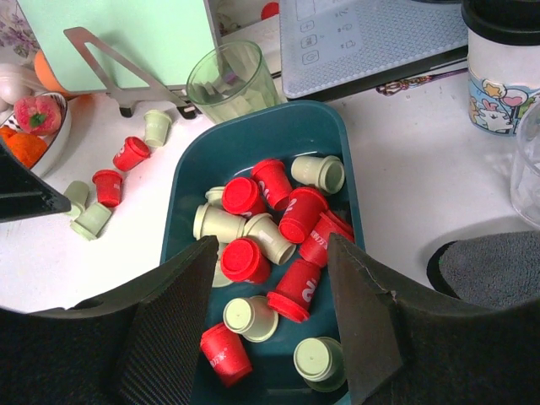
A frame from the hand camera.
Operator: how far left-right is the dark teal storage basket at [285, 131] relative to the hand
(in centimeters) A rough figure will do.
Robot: Approximately 2 cm to the right.
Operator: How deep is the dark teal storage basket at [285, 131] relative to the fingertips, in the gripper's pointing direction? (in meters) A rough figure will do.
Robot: About 0.18 m, forward only.
